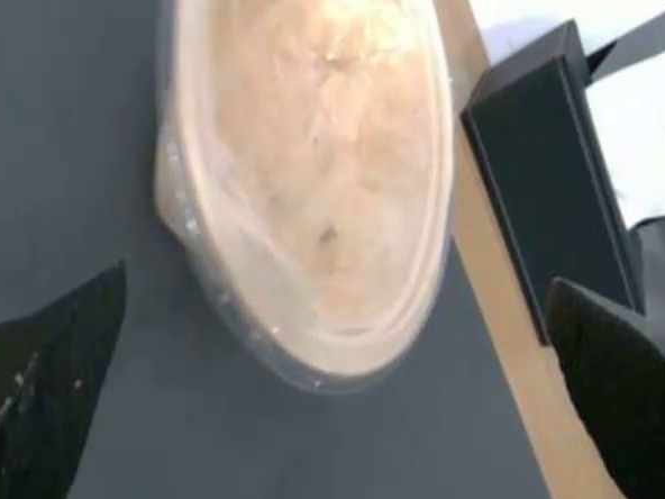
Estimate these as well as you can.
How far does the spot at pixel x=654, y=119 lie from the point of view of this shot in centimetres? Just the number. 52.1
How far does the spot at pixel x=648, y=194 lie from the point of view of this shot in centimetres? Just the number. 54.0
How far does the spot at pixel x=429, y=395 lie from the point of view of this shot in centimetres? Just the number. 34.2
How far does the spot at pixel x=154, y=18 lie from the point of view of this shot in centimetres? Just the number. 23.2
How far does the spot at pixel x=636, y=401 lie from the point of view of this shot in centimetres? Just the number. 10.2
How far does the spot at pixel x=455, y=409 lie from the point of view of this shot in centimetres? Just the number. 36.5
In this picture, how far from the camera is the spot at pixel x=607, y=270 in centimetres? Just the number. 50.2
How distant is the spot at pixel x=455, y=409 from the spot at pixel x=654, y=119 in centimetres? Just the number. 31.0
